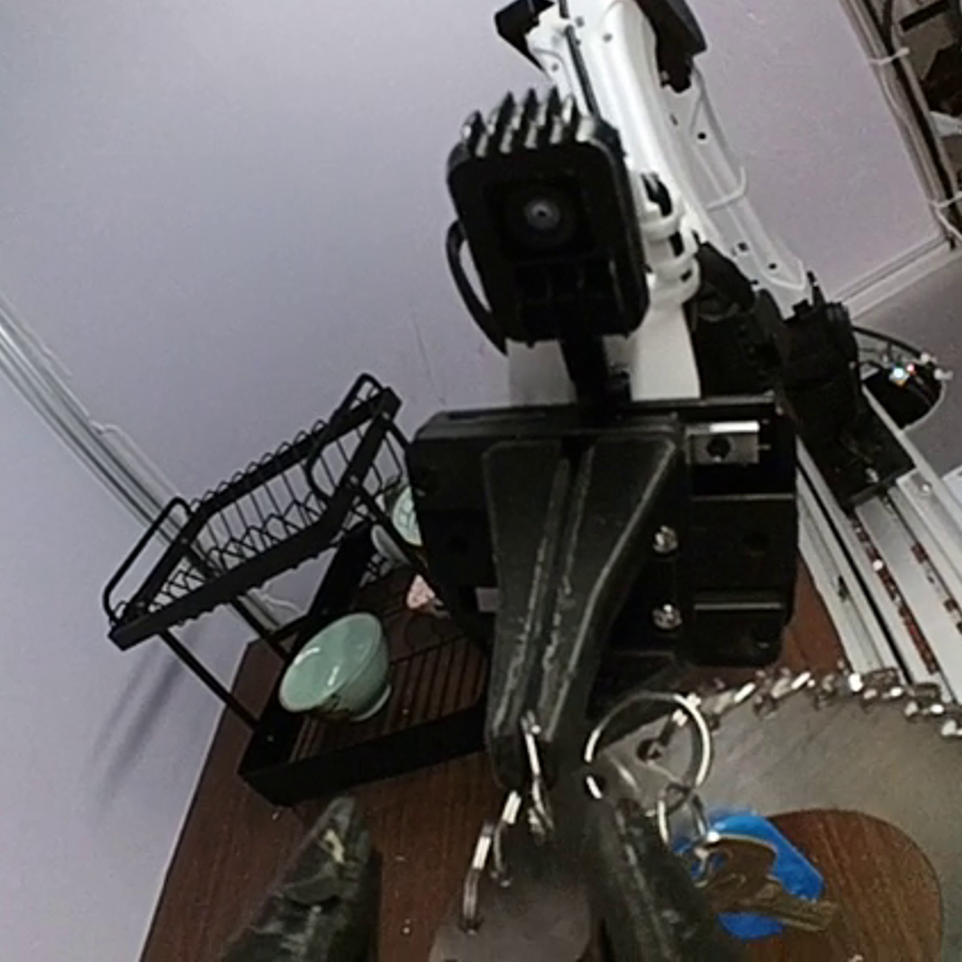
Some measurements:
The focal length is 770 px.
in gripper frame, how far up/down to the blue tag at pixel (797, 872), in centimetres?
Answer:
Move the gripper 4.1 centimetres down.
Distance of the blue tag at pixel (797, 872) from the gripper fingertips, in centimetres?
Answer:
Something like 7.5 centimetres.
